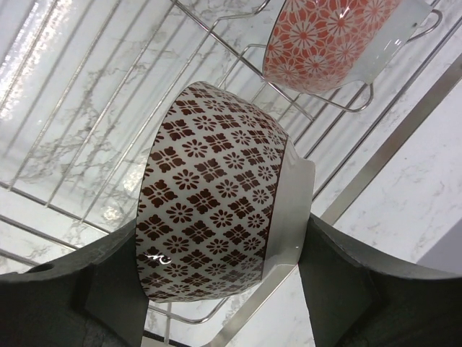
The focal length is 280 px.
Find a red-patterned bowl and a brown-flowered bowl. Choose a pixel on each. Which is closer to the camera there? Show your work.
Red-patterned bowl: pixel (328, 43), depth ≈ 14.5 cm
Brown-flowered bowl: pixel (225, 202), depth ≈ 9.9 cm
Depths: 9.9 < 14.5
Closer: brown-flowered bowl
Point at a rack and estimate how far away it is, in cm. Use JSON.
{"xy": [10, 186], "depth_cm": 25.2}
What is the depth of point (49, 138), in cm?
24.3
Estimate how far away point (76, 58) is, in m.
0.225
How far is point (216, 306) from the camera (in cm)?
34.3
